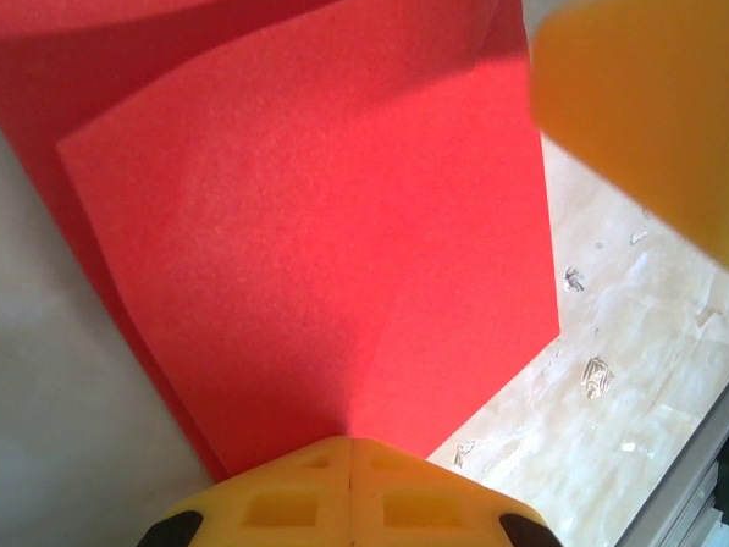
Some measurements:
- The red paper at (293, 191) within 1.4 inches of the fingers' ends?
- Nope
